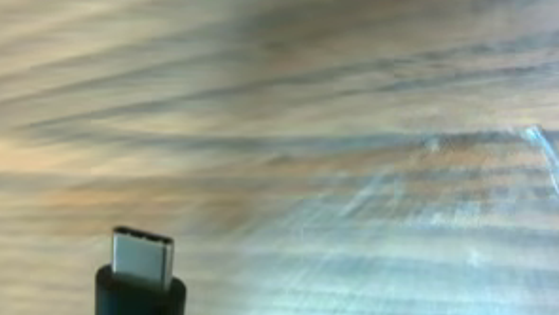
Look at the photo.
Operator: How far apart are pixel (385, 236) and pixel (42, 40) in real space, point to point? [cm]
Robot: 9.3
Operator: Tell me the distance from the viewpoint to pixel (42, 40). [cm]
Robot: 14.4
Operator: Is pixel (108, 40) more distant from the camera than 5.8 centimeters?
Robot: Yes
